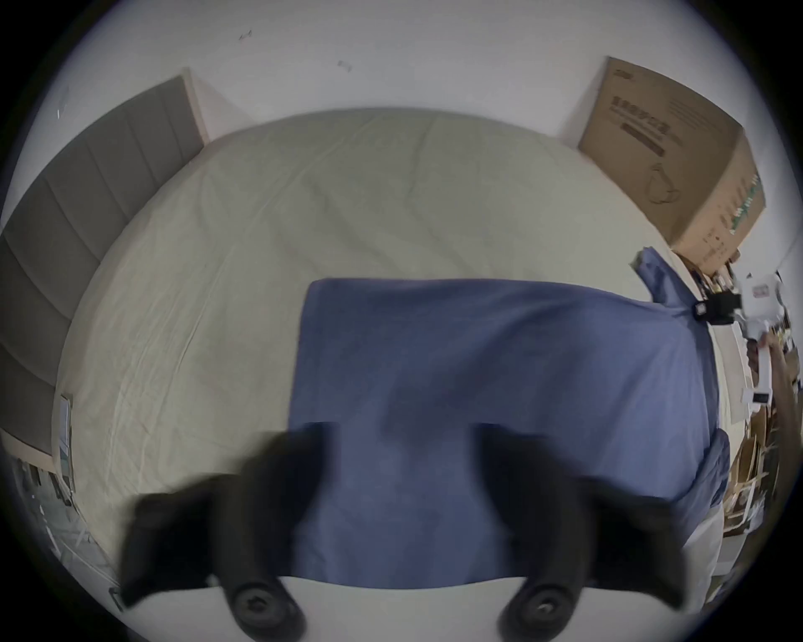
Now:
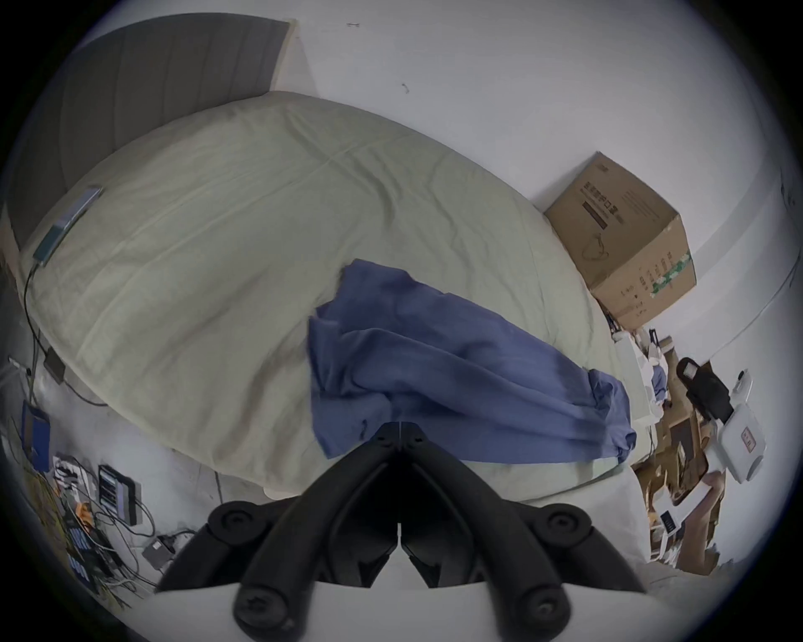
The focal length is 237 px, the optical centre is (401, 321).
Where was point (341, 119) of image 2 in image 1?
[273, 146]
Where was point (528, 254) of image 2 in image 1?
[603, 251]
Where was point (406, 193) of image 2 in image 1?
[367, 252]
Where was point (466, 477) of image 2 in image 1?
on the gripper
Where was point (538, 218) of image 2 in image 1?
[580, 161]
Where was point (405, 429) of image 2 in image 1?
on the gripper
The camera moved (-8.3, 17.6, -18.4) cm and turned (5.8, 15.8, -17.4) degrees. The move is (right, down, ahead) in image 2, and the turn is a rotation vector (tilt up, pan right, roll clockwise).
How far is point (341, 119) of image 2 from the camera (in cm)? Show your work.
In image 1: (273, 146)
Lens distortion: too large to triangulate
Depth ≈ 54.9 cm
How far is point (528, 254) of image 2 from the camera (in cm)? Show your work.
In image 1: (603, 251)
Lens distortion: too large to triangulate
Depth ≈ 52.3 cm
